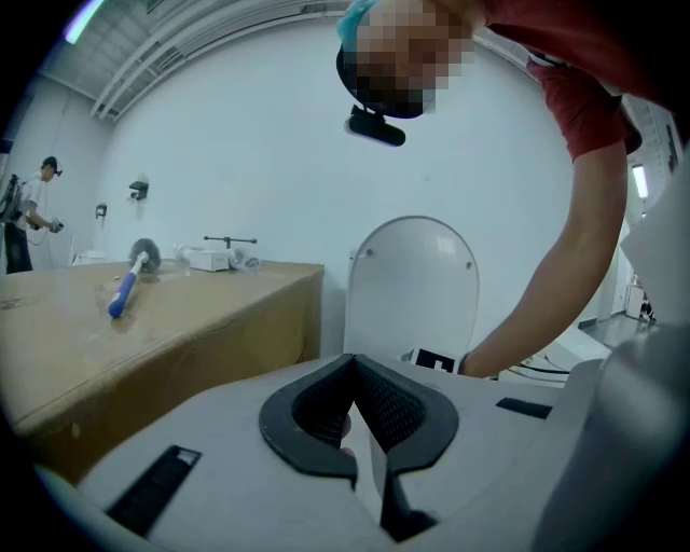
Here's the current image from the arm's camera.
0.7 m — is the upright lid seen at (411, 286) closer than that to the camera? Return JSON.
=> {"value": true}
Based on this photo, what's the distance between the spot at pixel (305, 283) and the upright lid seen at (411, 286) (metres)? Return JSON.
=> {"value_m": 0.255}
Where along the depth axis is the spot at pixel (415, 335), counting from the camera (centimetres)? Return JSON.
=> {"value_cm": 38.8}
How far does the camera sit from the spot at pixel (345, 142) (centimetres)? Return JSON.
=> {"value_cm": 54.6}
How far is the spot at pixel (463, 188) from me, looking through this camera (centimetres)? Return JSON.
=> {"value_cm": 56.0}
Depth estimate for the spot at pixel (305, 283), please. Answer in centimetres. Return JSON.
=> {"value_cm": 37.0}
